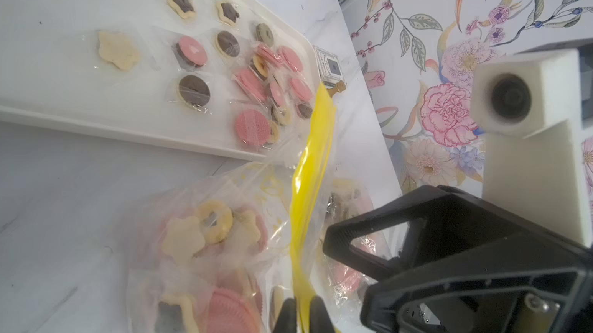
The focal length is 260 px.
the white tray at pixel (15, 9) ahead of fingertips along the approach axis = 140 millimeters
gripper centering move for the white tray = Left: 198 millimeters, up: 99 millimeters
